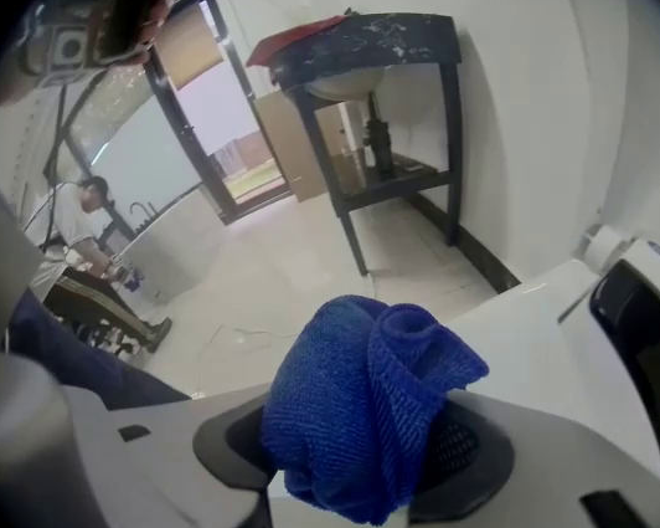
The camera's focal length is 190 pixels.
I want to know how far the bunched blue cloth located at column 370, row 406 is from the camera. 5.9 cm
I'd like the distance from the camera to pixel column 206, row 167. 211.8 cm
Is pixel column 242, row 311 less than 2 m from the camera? yes
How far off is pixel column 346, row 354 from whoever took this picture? 7.2 cm
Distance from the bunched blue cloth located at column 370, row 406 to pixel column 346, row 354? 2.3 cm
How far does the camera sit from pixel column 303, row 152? 188.1 cm
